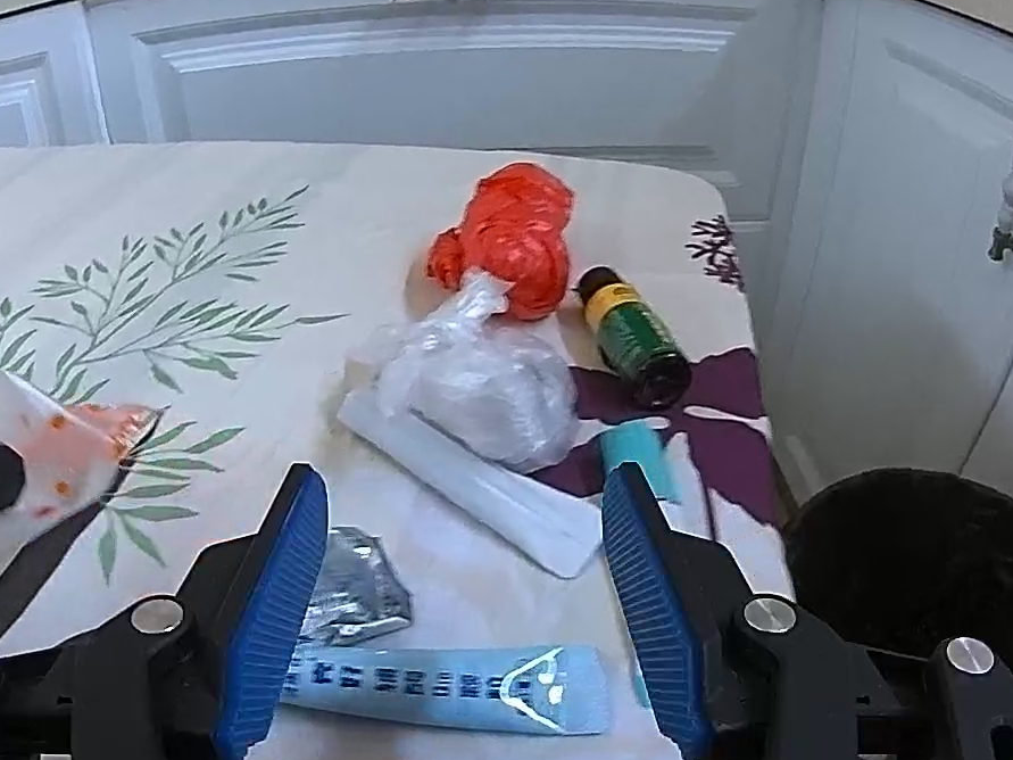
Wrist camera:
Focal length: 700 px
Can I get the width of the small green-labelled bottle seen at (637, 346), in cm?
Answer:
about 2.4 centimeters
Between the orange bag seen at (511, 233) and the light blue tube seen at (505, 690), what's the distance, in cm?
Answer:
about 16.6 centimeters
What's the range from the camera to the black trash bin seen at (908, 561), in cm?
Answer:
about 42.9 centimeters
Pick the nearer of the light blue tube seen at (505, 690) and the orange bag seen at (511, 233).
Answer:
the light blue tube
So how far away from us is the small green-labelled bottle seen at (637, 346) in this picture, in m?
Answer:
about 0.230 meters
